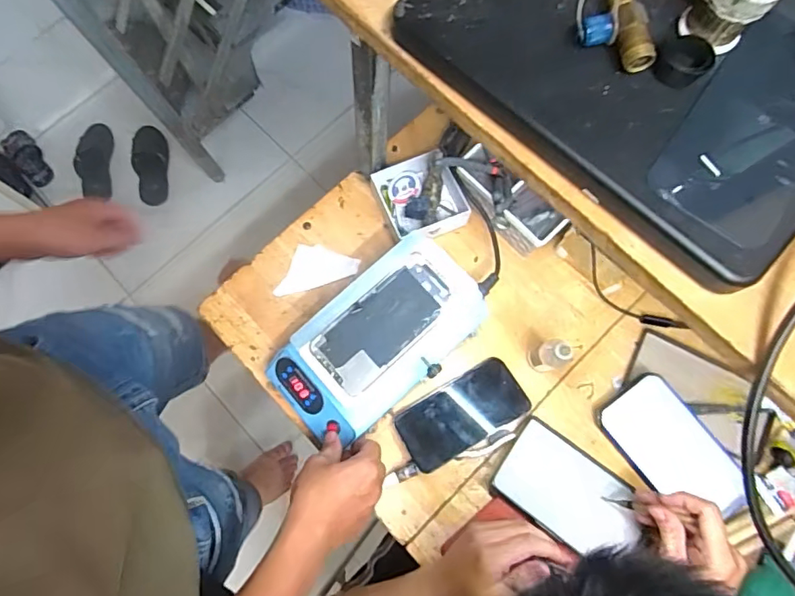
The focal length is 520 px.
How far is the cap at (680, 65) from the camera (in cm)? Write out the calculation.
Opposite edges: (654, 61), (715, 61)
Actual size ≈ 3.4 cm
Size in the image = 715 - 654 = 61 px
Distance = focal length · actual size / size in the image = 520 · 3.4 / 61 = 29.0 cm
